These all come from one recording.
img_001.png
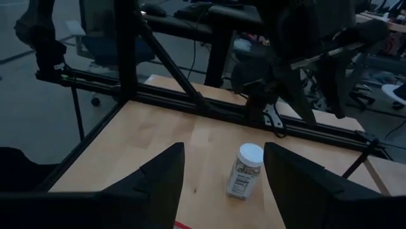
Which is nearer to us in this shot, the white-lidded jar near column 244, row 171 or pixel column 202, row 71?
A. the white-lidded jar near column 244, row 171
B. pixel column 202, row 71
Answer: A
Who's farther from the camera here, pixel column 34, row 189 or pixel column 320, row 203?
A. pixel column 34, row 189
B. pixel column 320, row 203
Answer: A
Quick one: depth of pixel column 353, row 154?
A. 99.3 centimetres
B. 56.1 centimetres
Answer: B
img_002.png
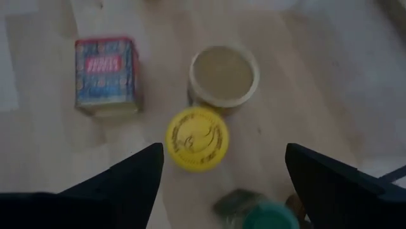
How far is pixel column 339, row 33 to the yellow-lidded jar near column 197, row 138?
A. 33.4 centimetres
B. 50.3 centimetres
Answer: A
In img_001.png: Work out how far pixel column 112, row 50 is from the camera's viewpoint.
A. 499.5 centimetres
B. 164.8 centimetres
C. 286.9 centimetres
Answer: B
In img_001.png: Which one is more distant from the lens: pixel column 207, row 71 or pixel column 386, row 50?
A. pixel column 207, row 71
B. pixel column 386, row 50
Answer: B
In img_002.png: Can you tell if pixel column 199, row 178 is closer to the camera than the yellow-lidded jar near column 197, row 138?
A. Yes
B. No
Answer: B
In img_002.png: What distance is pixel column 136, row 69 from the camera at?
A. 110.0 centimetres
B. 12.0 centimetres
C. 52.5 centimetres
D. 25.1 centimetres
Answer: D
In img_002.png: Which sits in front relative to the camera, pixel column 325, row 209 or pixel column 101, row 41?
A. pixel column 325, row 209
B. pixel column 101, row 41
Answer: A
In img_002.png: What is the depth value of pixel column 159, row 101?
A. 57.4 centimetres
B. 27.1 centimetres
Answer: B
